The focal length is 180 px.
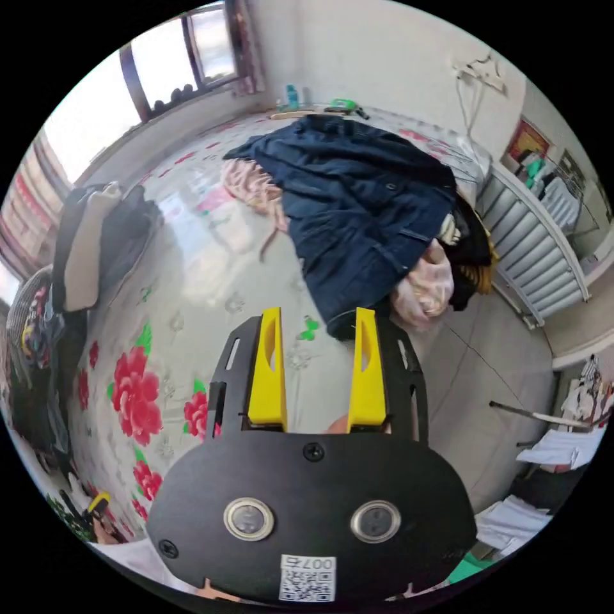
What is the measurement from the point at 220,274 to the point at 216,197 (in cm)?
28.9

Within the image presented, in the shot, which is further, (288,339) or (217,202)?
(217,202)

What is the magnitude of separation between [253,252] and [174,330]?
20.6 cm

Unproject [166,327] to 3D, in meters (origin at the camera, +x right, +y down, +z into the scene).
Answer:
(-0.269, 0.028, 0.277)

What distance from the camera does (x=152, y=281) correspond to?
0.329 meters

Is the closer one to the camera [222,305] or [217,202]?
[222,305]

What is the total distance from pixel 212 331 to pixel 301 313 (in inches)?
5.85

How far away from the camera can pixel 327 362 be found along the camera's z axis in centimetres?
23.6

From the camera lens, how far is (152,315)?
0.292m

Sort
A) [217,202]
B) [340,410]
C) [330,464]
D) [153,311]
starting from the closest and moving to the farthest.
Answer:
1. [330,464]
2. [340,410]
3. [153,311]
4. [217,202]

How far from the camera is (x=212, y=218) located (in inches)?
14.61

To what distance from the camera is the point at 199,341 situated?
10.29 inches

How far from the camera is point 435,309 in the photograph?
7.52 inches

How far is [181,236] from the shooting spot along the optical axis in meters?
0.367

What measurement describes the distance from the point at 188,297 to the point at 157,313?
0.087 m

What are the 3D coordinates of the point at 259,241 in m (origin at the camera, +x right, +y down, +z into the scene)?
(-0.093, -0.136, 0.320)

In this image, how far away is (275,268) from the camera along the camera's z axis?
29.6 cm

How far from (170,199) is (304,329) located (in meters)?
0.706

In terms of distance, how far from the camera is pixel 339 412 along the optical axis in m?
0.211

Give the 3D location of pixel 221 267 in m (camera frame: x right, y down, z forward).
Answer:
(-0.164, -0.086, 0.310)

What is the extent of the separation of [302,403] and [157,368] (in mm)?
271

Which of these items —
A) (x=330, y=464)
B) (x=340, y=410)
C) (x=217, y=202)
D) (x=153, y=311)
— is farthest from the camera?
(x=217, y=202)
